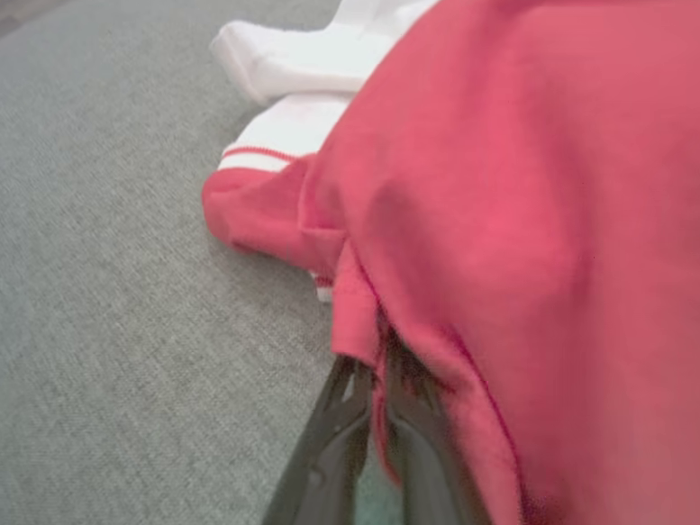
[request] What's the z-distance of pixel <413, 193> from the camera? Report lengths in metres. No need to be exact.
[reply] 0.09
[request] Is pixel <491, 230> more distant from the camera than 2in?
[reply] Yes
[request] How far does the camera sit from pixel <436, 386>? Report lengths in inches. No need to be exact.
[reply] 3
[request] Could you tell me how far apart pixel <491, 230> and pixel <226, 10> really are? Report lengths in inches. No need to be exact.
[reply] 11
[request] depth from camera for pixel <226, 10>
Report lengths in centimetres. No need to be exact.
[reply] 29
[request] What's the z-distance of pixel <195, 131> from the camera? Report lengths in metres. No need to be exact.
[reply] 0.21
